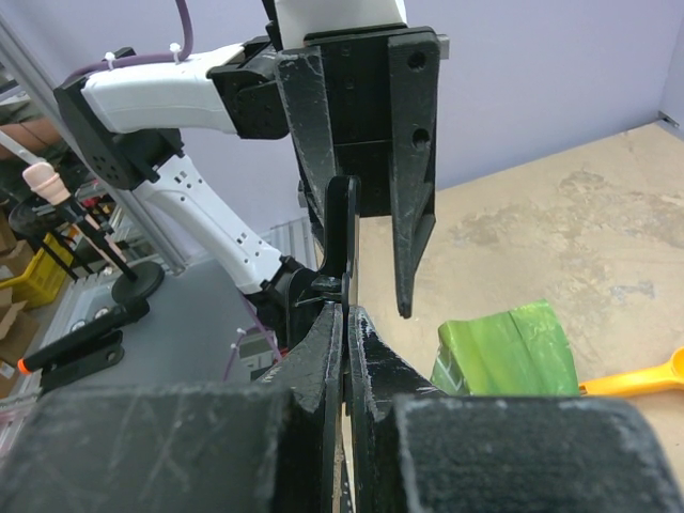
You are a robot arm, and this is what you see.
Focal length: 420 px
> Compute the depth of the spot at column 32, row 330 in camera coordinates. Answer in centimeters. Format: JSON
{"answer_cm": 226.7}
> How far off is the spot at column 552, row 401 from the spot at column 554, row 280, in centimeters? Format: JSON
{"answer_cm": 65.8}
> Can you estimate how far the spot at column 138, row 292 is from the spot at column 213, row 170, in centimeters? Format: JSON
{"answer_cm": 29.0}
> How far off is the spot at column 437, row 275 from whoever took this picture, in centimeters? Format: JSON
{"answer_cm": 69.4}
